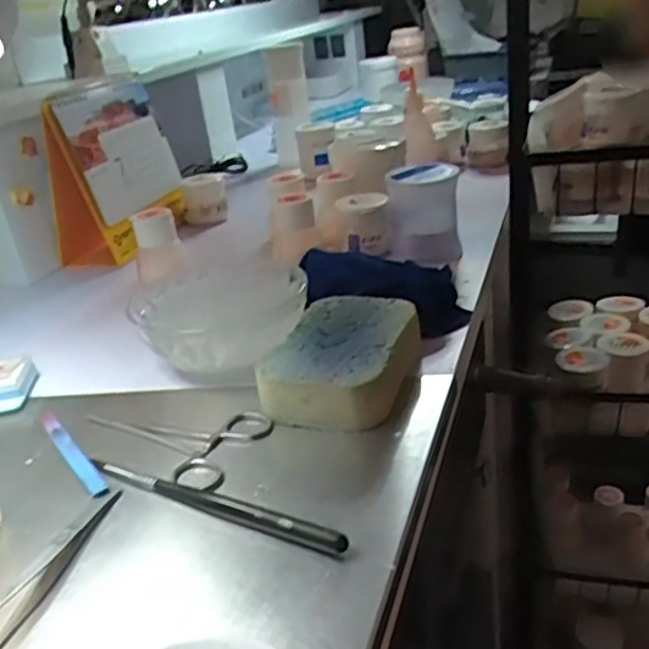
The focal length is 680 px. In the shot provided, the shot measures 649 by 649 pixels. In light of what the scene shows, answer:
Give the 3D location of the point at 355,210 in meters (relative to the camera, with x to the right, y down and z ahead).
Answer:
(0.029, -0.105, 0.629)

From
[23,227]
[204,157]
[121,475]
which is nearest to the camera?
[121,475]

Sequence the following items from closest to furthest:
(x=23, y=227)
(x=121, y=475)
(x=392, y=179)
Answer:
1. (x=121, y=475)
2. (x=392, y=179)
3. (x=23, y=227)

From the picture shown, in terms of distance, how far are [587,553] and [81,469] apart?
2.556 feet

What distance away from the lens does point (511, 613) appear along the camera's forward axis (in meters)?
0.91

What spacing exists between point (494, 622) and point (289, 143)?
713 mm

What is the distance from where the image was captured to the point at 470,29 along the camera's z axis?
5.094ft

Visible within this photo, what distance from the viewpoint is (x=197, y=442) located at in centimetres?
39.7

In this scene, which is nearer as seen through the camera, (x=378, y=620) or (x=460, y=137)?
(x=378, y=620)

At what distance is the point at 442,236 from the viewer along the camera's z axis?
0.60m

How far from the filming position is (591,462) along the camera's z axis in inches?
38.78

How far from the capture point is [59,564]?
320 mm

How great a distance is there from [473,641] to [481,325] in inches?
17.56

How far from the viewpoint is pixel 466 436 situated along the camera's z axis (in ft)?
2.78

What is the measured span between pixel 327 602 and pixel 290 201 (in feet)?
1.31

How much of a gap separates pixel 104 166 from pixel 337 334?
392 millimetres

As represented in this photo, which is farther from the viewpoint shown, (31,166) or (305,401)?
(31,166)

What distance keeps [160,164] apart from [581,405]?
0.54 metres

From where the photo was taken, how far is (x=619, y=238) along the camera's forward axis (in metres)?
0.99

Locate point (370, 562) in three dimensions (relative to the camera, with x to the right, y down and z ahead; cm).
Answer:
(2.0, 10.4, 29.8)

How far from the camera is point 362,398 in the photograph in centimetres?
38.0

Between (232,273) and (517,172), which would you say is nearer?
(232,273)

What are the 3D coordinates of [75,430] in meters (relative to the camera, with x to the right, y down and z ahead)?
(-0.155, 0.065, 0.424)
